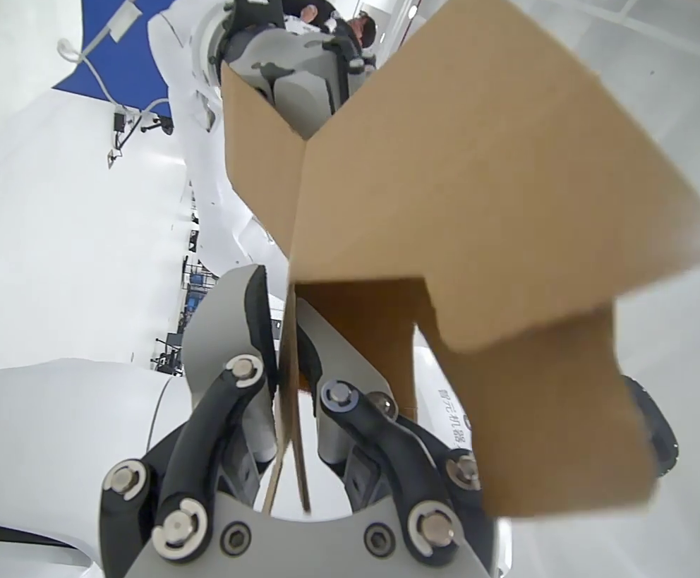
Q1. Need to know if the spot at [17, 539] is further from the camera than the spot at [67, 209].
A1. No

Q2. Estimate the true distance between the spot at [17, 539] and the spot at [75, 45]. (in m) No need to be exact. Answer in a sentence.
A2. My estimate is 0.58 metres.

Q3. Do you think the spot at [75, 45] or the spot at [309, 533] is closer to the camera? Answer in a sentence.
A3. The spot at [309, 533] is the nearer one.

Q4. What's the distance from my viewpoint to the spot at [231, 415] in m? No need to be exact. Answer in a sentence.
A4. It's 0.08 metres away.

